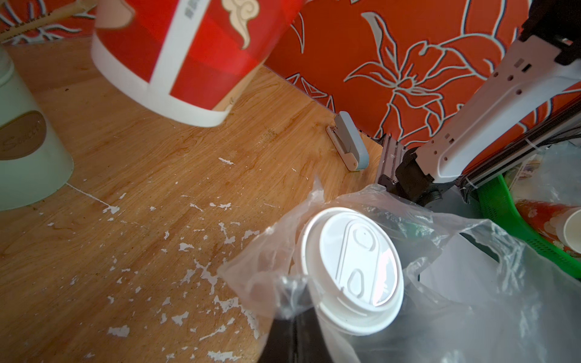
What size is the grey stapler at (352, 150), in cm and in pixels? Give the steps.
Actual span ≈ 15.0 cm
Edges: (335, 117), (363, 169)
Apparent span = sqrt((363 - 335)^2 + (169 - 117)^2) = 59 px
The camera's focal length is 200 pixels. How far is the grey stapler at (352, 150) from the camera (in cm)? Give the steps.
Distance from the camera = focal length * actual span / apparent span = 200 * 15.0 / 59 = 50.8 cm
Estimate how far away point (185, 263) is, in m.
0.269
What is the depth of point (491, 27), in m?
0.462
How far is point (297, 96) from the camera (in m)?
0.621
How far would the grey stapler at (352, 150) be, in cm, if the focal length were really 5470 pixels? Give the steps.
Distance from the camera = focal length * actual span / apparent span = 5470 * 15.0 / 59 = 1390.7 cm
